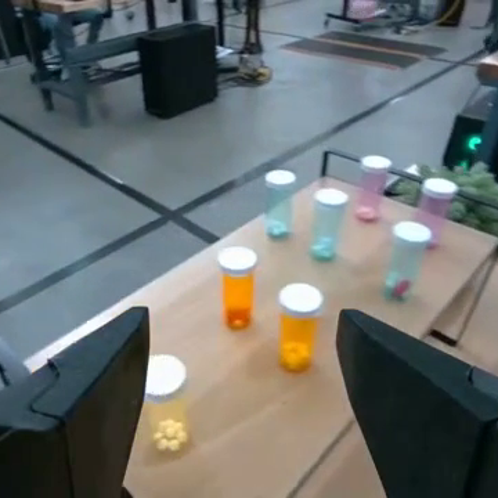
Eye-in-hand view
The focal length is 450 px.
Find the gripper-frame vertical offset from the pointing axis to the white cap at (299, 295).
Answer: down by 66 millimeters
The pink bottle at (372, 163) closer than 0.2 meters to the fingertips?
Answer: no
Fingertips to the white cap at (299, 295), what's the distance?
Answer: 179 millimeters
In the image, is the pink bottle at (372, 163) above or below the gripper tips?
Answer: above
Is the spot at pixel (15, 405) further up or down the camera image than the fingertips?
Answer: down
